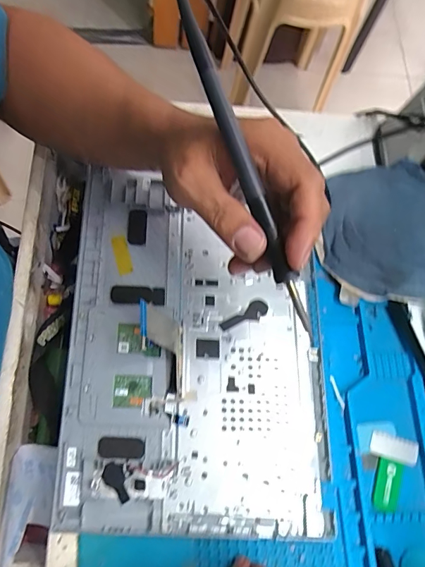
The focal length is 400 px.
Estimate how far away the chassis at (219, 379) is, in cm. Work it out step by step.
Edges: (150, 173), (150, 534)
True size across the line of sight ≈ 34.6 cm
Size in the image = 534 − 173 = 361 px
Distance = focal length × true size ÷ size in the image = 400 × 34.6 ÷ 361 = 38.3 cm
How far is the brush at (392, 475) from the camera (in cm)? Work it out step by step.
Edges: (387, 433), (387, 513)
True size across the line of sight ≈ 7.3 cm
Size in the image = 513 − 433 = 80 px
Distance = focal length × true size ÷ size in the image = 400 × 7.3 ÷ 80 = 36.5 cm
